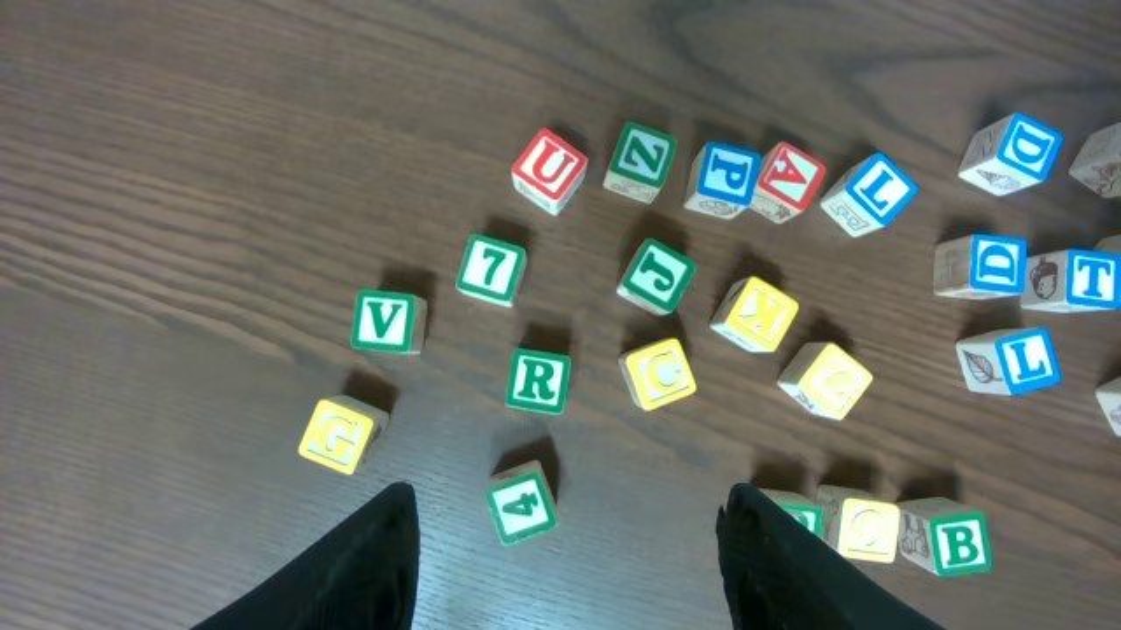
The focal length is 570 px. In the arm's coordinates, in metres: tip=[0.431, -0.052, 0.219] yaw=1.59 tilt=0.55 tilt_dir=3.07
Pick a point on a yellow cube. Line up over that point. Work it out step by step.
Yellow cube: pixel (655, 364)
Going straight down, the gripper lands at: (540, 414)
Offset right in the image ≈ 0.058 m
Offset up in the image ≈ 0.028 m
Image right, in the arm's axes = (cos(yaw), sin(yaw)) = (cos(1.59), sin(1.59)) = (-0.019, 1.000)
Image up, in the arm's axes = (-sin(yaw), cos(yaw)) = (-1.000, -0.019)
Move = offset right · image right + offset up · image up = 0.058 · (-0.019, 1.000) + 0.028 · (-1.000, -0.019) = (-0.029, 0.057) m
Goal = tip + move = (0.431, -0.052) + (-0.029, 0.057) = (0.402, 0.005) m
Length of the move = √((-0.029)² + 0.057²) = 0.064 m
Lined up already (within 0.02 m)? 0.064 ≥ 0.02, so no
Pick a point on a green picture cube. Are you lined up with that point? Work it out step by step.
Green picture cube: pixel (535, 387)
Going straight down, the gripper lands at: (540, 414)
Offset right in the image ≈ -0.004 m
Offset up in the image ≈ 0.016 m
Image right, in the arm's axes = (cos(yaw), sin(yaw)) = (cos(1.59), sin(1.59)) = (-0.019, 1.000)
Image up, in the arm's axes = (-sin(yaw), cos(yaw)) = (-1.000, -0.019)
Move = offset right · image right + offset up · image up = -0.004 · (-0.019, 1.000) + 0.016 · (-1.000, -0.019) = (-0.016, -0.004) m
Goal = tip + move = (0.431, -0.052) + (-0.016, -0.004) = (0.415, -0.056) m
Length of the move = √((-0.016)² + (-0.004)²) = 0.016 m
Lined up (within 0.02 m)? 0.016 < 0.02, so yes
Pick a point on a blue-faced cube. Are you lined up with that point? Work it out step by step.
Blue-faced cube: pixel (1013, 147)
Going straight down, the gripper lands at: (540, 414)
Offset right in the image ≈ 0.254 m
Offset up in the image ≈ 0.146 m
Image right, in the arm's axes = (cos(yaw), sin(yaw)) = (cos(1.59), sin(1.59)) = (-0.019, 1.000)
Image up, in the arm's axes = (-sin(yaw), cos(yaw)) = (-1.000, -0.019)
Move = offset right · image right + offset up · image up = 0.254 · (-0.019, 1.000) + 0.146 · (-1.000, -0.019) = (-0.151, 0.251) m
Goal = tip + move = (0.431, -0.052) + (-0.151, 0.251) = (0.280, 0.199) m
Length of the move = √((-0.151)² + 0.251²) = 0.293 m
Lined up (within 0.02 m)? 0.293 ≥ 0.02, so no
